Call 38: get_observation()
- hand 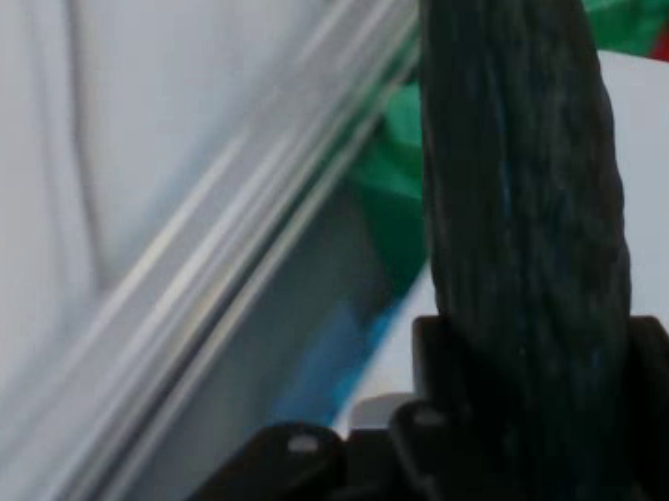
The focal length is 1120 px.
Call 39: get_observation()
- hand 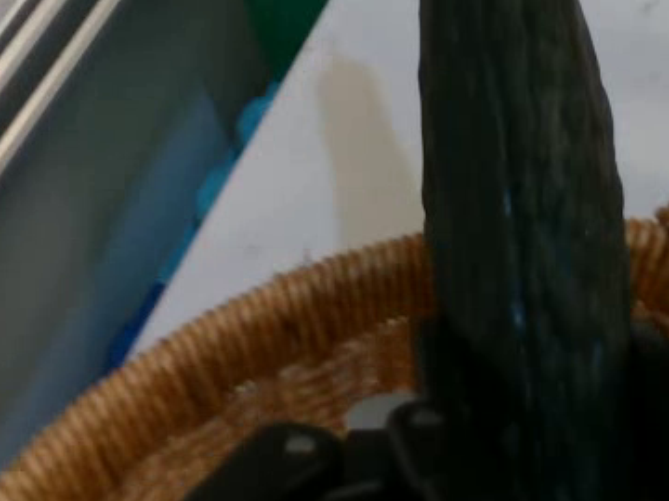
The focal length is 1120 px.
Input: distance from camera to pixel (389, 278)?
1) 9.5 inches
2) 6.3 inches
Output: 1) 9.5 inches
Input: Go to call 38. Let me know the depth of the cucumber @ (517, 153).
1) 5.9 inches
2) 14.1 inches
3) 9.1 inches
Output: 1) 5.9 inches
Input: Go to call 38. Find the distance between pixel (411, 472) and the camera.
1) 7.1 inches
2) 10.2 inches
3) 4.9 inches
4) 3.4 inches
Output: 3) 4.9 inches
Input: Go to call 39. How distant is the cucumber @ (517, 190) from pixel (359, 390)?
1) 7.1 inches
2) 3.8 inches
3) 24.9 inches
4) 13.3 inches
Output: 2) 3.8 inches
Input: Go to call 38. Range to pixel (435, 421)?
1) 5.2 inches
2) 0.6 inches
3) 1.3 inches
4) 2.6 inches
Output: 1) 5.2 inches
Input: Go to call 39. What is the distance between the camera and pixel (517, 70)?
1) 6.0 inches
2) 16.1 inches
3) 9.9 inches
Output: 1) 6.0 inches
